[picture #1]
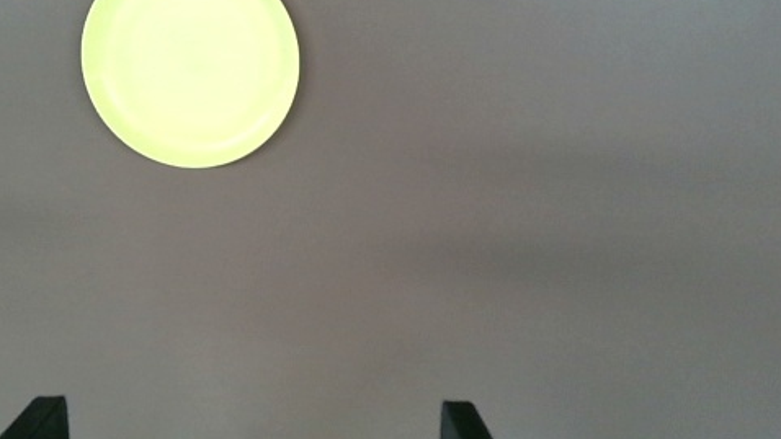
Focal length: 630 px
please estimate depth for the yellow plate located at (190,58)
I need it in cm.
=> 54.7
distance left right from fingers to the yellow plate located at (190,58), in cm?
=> 8.3 left
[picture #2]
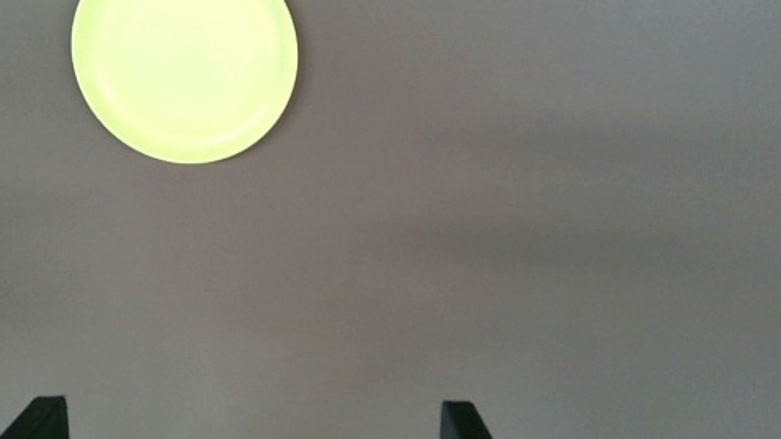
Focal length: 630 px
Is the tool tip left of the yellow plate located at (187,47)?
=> No
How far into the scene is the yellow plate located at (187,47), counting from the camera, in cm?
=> 52.7
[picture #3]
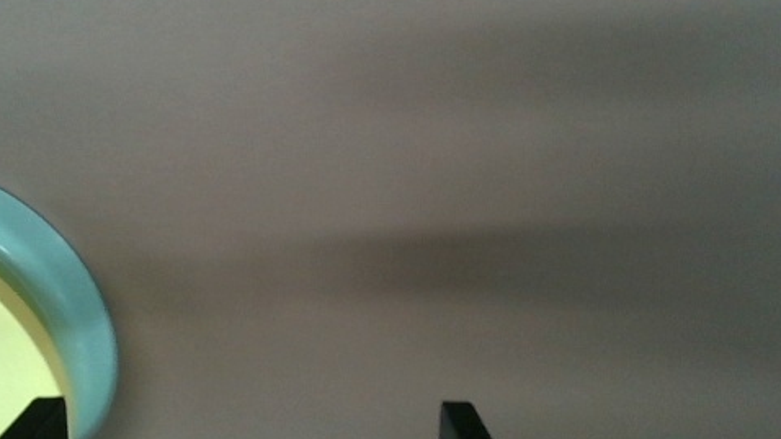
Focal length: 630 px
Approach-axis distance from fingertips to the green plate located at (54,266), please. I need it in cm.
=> 12.9
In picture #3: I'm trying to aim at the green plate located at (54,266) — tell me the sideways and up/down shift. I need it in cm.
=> 10.2 left, then 0.8 up
